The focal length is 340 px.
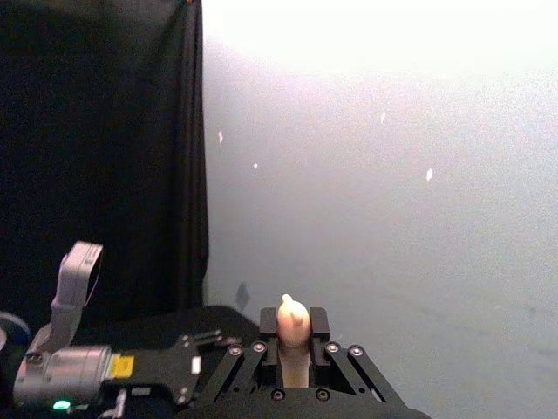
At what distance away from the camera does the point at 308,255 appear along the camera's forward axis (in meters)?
0.661

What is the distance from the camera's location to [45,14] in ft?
2.589

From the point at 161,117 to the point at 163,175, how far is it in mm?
164

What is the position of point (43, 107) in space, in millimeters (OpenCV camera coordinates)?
(-551, -240, 801)

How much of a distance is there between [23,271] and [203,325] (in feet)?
1.458

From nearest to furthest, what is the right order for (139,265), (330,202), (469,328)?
(469,328), (330,202), (139,265)

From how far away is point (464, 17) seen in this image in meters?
0.407

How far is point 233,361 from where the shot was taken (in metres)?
0.125

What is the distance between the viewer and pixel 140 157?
940 millimetres

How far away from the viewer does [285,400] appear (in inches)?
3.77

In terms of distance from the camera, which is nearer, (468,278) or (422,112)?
(468,278)

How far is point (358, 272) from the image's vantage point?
55.9 cm

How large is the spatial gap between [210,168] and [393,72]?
2.074 ft

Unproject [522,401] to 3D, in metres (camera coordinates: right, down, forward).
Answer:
(0.268, 0.209, 0.372)

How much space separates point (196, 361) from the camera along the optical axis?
0.387 metres

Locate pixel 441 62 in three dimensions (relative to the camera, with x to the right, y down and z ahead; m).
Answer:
(0.209, -0.187, 0.432)

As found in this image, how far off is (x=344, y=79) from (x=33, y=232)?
0.781 meters

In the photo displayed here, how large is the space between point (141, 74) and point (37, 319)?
0.678 m

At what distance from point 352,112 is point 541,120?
263 mm

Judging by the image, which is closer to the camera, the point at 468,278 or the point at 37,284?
the point at 468,278

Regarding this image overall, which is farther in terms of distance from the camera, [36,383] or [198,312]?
[198,312]

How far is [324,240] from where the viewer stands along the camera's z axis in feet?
2.035

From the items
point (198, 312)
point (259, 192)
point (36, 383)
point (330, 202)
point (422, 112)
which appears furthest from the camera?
point (198, 312)
